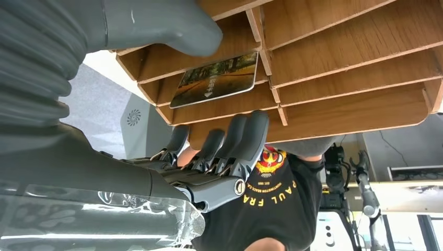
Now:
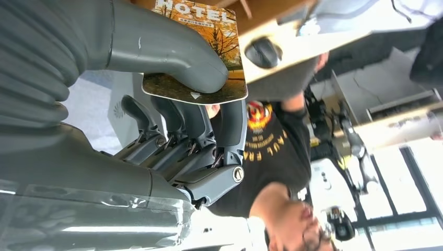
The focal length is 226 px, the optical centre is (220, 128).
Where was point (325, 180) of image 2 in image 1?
[328, 235]
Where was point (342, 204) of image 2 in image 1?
out of view
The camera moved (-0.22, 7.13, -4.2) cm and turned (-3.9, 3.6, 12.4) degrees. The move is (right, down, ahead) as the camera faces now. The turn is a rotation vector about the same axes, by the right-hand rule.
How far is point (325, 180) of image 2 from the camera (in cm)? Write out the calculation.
Match in image 1: (328, 235)
Lens distortion: small
Without the rotation = (328, 235) rotated by (3.9, -3.6, -12.4) degrees = (326, 192)
Shift in y = 192 - 180 = 12 px
Pixels from centre = 192 - 128 = 64 px
Depth = (focal length * move down - pixels from centre * move ahead) / shift = (226 * 7.13 - 64 * (-4.2)) / 12 = (1611.38 - (-268.8)) / 12 = 1880.18 / 12 = 156.7 cm
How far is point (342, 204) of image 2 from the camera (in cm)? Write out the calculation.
Match in image 1: out of view, so can't triangulate
Depth ~ 146.6 cm
